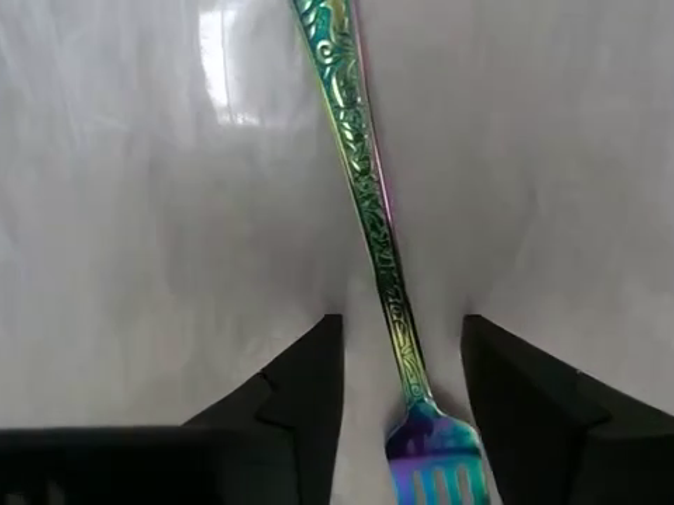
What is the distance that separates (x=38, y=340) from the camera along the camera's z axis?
108 mm

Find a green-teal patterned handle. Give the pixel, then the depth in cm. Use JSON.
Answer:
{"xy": [372, 211], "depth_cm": 9.7}

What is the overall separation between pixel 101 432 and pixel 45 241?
79mm

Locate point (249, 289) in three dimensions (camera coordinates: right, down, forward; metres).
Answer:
(-0.020, 0.008, 0.103)

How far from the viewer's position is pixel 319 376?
0.075 m

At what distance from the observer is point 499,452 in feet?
0.272

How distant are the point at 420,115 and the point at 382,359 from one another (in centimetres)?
5.7

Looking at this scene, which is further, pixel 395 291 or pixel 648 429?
pixel 395 291

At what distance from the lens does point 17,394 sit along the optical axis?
0.369ft

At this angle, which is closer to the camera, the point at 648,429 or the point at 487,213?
the point at 648,429

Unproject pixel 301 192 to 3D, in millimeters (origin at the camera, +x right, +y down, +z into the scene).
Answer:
(-7, -12, 96)

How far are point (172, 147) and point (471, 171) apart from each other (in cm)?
6.1

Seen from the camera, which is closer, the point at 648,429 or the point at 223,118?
the point at 648,429

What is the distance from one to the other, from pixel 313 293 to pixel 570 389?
0.184ft

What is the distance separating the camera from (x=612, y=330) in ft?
0.346

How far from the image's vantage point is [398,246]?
10.0 centimetres

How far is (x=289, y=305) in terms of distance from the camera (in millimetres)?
104

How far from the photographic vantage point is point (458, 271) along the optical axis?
0.101 m
